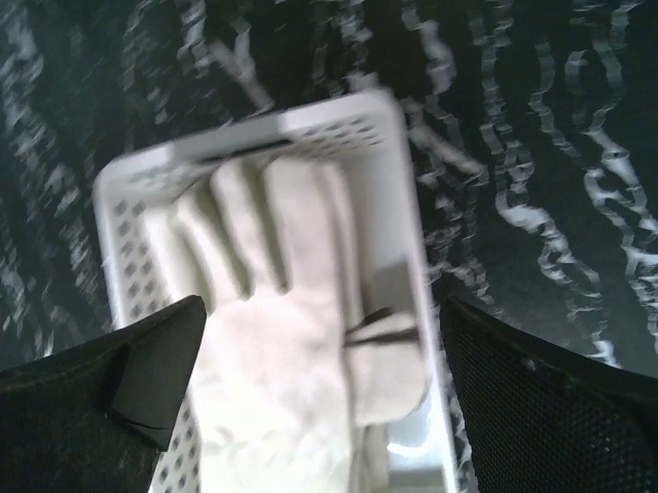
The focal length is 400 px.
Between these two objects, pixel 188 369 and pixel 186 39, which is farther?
pixel 186 39

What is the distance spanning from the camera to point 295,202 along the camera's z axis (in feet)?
0.793

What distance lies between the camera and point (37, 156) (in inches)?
15.74

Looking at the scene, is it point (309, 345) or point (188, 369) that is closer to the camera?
point (188, 369)

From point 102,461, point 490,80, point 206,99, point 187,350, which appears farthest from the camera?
point 206,99

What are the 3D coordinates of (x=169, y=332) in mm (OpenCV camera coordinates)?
(-46, 23, 114)

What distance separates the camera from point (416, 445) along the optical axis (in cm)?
29.9

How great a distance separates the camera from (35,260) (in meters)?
0.409

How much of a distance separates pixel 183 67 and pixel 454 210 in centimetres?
25.7

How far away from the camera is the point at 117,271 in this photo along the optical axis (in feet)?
0.902

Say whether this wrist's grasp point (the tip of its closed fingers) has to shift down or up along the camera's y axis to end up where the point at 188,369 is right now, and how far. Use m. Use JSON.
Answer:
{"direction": "down", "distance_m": 0.019}

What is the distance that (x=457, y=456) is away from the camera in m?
0.288

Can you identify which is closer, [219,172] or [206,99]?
[219,172]

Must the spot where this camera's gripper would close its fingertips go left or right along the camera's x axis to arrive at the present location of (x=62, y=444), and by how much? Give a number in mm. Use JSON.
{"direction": "left", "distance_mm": 44}

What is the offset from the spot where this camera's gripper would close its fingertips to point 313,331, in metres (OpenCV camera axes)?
(-0.008, 0.032, 0.108)

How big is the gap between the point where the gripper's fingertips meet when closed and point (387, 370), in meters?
0.104

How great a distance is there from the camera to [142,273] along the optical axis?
0.288 m

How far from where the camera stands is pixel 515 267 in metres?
0.275

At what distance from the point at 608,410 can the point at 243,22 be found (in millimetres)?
356

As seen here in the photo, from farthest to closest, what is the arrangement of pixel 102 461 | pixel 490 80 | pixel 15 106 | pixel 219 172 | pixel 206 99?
pixel 15 106, pixel 206 99, pixel 490 80, pixel 219 172, pixel 102 461

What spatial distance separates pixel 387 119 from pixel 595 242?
161 mm

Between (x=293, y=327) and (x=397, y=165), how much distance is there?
12.2 centimetres

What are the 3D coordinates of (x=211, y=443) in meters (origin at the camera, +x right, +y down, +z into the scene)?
(-0.089, 0.145, 0.301)

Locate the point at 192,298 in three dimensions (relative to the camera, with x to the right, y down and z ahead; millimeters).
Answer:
(-47, 16, 138)

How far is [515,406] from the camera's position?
91mm

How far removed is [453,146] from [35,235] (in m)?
0.411

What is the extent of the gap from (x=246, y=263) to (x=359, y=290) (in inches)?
3.06
